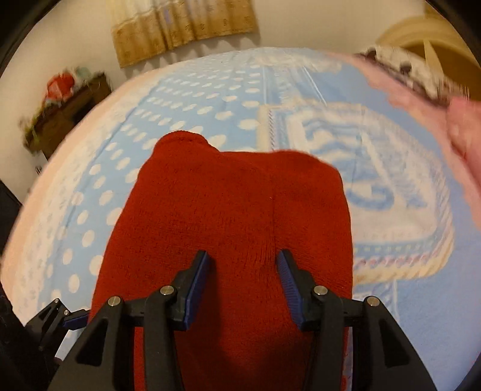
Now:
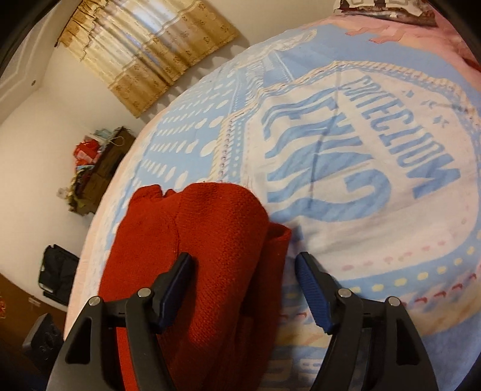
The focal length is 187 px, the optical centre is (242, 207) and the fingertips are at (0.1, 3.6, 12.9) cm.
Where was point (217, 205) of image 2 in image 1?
[320, 179]
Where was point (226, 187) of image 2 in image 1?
[326, 166]
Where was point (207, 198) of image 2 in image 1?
[308, 169]
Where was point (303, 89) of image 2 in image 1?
[336, 115]
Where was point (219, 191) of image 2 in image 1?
[320, 166]
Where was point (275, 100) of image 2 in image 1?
[316, 113]
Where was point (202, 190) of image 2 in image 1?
[300, 159]
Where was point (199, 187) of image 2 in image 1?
[296, 155]
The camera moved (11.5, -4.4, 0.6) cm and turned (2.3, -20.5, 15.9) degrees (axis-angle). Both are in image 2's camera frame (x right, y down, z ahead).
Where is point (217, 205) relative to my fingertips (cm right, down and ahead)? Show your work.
Same point in image 1: (320, 179)
Lens distortion: small
Without the rotation = (320, 179) rotated by (-2.3, 20.5, -15.9) degrees = (401, 145)
Shift in x = 401 − 217 = 184 px
Pixels from centre = 401 − 242 = 159 px
Depth = (focal length × move right − pixels from centre × move ahead) / shift = (187 × 11.5 − 159 × 0.6) / 184 = (2150.5 − 95.4) / 184 = 2055.1 / 184 = 11.2 cm
Right of the camera = (x − centre x) × depth / focal length = (217 − 242) × 11.2 / 187 = -1.5 cm
Down from the camera = (y − centre y) × depth / focal length = (205 − 207) × 11.2 / 187 = -0.1 cm
From the fingertips = (right, down, depth) − fingertips = (-1.5, -0.1, 11.2) − (0.1, 3.6, 12.9) = (-1.6, -3.7, -1.7) cm
If I closed now, would that point be between the fingertips? no
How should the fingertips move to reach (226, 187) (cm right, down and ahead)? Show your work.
Same point in image 1: (326, 166)
Lens distortion: small
Without the rotation = (326, 166) rotated by (-2.3, 20.5, -15.9) degrees = (405, 127)
Shift in x = 405 − 226 = 179 px
Pixels from centre = 405 − 242 = 163 px
Depth = (focal length × move right − pixels from centre × move ahead) / shift = (187 × 11.5 − 163 × 0.6) / 179 = (2150.5 − 97.8) / 179 = 2052.7 / 179 = 11.5 cm
Right of the camera = (x − centre x) × depth / focal length = (226 − 242) × 11.5 / 187 = -1.0 cm
Down from the camera = (y − centre y) × depth / focal length = (187 − 207) × 11.5 / 187 = -1.2 cm
From the fingertips = (right, down, depth) − fingertips = (-1.0, -1.2, 11.5) − (0.1, 3.6, 12.9) = (-1.1, -4.8, -1.4) cm
If I closed now, would that point be between the fingertips? no
